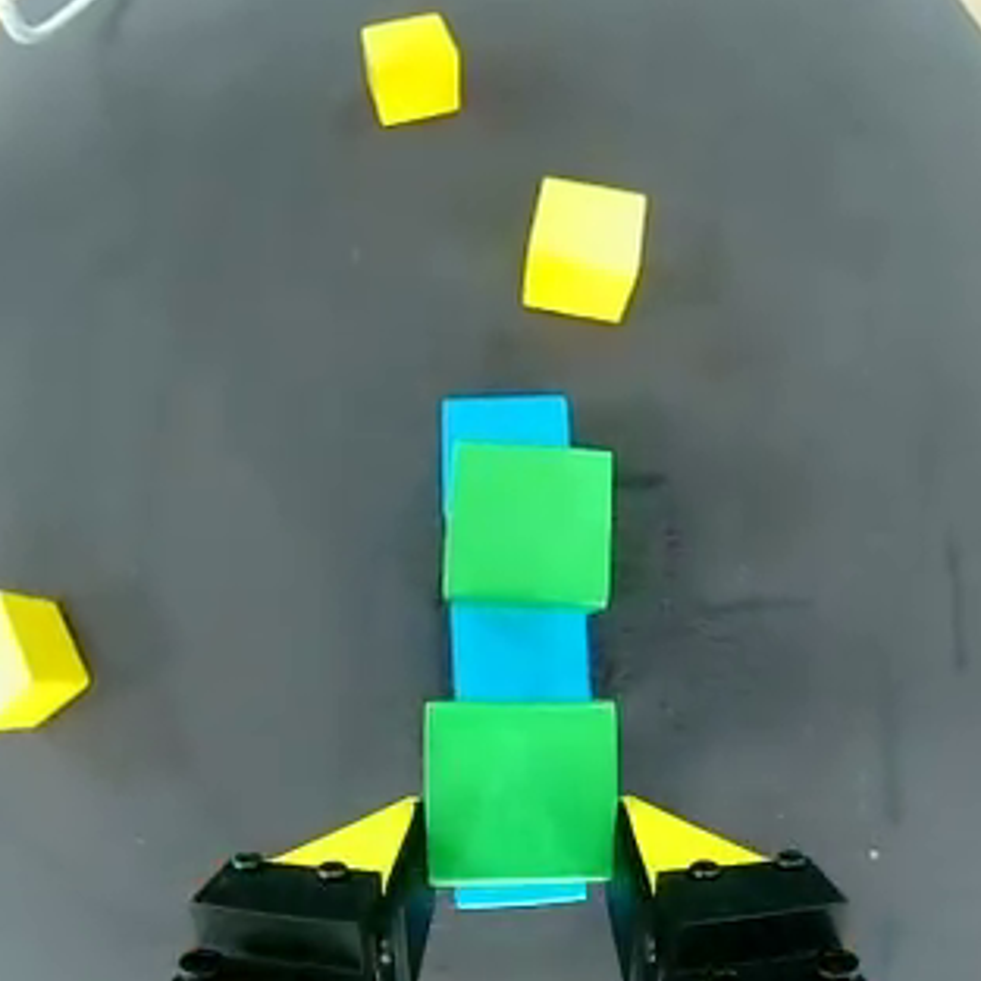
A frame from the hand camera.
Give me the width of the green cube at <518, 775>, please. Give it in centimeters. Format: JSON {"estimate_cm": 3.0}
